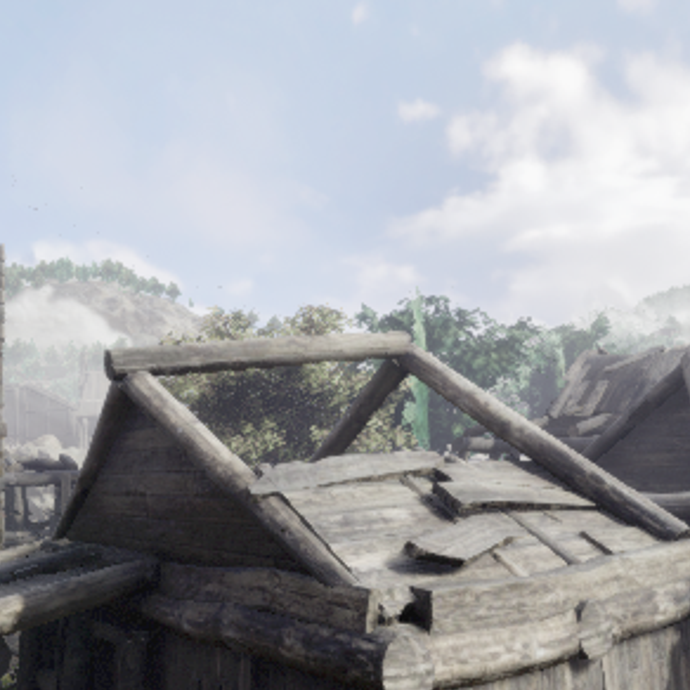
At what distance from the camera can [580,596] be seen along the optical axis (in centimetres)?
777

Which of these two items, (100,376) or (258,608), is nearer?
(258,608)

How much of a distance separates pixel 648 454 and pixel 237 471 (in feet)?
47.1

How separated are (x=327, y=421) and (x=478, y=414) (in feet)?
65.9

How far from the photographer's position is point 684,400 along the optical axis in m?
18.9

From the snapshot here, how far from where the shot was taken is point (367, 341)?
12.2 m

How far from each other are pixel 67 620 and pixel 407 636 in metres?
7.74

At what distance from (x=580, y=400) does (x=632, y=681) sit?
947 inches

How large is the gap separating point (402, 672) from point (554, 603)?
211cm

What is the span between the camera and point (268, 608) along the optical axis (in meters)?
7.35

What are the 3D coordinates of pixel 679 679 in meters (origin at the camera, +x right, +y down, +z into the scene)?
(3.67, 3.76, 8.56)

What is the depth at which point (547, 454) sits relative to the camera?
413 inches

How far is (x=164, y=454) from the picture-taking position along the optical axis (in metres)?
9.37

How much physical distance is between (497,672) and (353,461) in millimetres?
2825

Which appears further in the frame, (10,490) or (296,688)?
(10,490)

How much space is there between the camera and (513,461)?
1072 centimetres

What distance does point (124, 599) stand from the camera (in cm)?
993

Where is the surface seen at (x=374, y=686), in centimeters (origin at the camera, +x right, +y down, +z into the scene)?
(22, 280, 601)

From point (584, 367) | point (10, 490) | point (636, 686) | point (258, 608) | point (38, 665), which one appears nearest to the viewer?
point (258, 608)

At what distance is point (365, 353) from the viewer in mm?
12115

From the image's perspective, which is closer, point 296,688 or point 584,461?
point 296,688

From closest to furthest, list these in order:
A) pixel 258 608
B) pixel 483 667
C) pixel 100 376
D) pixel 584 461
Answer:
pixel 483 667
pixel 258 608
pixel 584 461
pixel 100 376

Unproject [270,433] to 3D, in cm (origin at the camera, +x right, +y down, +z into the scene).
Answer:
(-329, 390, 3184)
